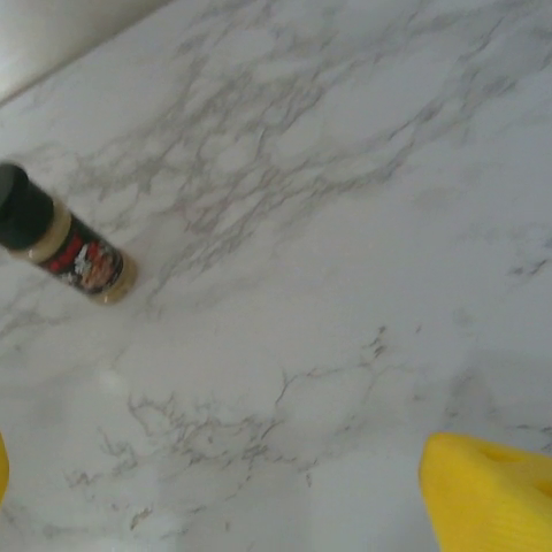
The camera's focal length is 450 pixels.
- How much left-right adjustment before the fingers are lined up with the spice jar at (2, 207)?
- Left 9.8 cm
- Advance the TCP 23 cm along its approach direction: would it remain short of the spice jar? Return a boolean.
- False
